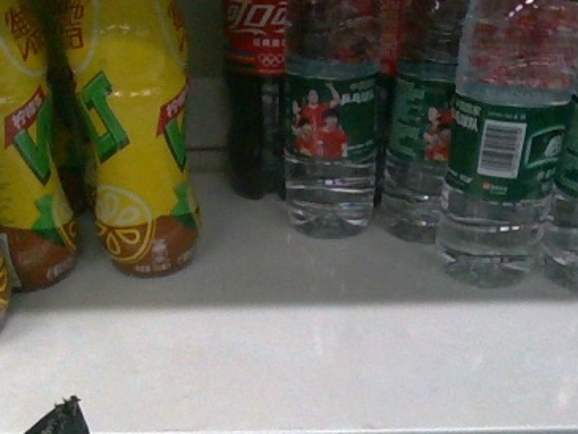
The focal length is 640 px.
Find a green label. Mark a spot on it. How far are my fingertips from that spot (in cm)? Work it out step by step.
Where the fingertips would meet: at (343, 428), depth ≈ 10.0 cm
Green label: at (505, 148), depth ≈ 35.5 cm
Ahead = object depth − fingertip depth = 35.5 − 10.0 = 25.5 cm
Right of the fingertips ≈ 11.2 cm
Down from the fingertips ≈ -9.8 cm
Total distance = √(ahead² + right² + down²) = √(25.5² + 11.2² + (-9.8)²) = 29.5 cm
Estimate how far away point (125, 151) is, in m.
0.363
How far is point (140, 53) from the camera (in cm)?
34.0
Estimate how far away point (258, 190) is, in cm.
51.2
